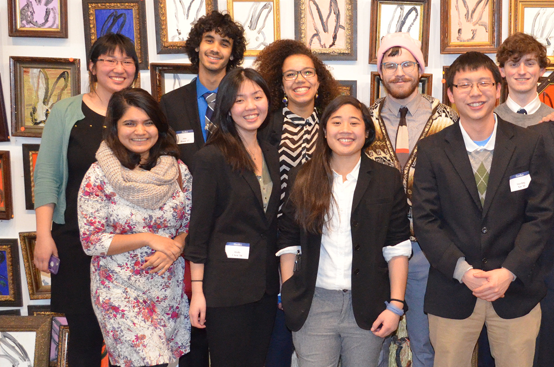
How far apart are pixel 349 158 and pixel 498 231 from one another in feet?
2.39

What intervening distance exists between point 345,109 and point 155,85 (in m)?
2.01

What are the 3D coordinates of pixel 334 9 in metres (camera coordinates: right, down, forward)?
(0.38, -1.12, 4.15)

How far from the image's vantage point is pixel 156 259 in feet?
9.74

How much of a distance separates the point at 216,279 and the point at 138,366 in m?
0.55

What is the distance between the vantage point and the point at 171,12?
436 centimetres

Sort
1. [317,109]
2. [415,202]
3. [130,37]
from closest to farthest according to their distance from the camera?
[415,202] → [317,109] → [130,37]

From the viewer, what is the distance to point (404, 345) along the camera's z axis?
398 centimetres

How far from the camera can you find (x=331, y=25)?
416 cm

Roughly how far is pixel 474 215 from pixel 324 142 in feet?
2.41

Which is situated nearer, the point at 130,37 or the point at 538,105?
the point at 538,105

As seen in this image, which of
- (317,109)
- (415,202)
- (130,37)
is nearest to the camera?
(415,202)

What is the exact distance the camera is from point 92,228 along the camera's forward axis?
9.79 ft

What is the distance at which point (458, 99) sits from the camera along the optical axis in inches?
108

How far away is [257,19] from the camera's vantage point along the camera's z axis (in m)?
4.28

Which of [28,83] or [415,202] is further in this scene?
[28,83]

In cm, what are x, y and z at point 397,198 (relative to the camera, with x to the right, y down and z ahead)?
(53, 7, 280)

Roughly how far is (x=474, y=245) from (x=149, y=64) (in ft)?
8.56

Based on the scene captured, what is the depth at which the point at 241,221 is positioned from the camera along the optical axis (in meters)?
2.87

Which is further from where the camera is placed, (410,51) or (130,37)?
(130,37)

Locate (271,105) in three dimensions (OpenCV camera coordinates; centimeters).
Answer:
(-2, -40, 334)

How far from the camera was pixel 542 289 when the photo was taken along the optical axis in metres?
2.67

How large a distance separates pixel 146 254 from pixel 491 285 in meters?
1.54
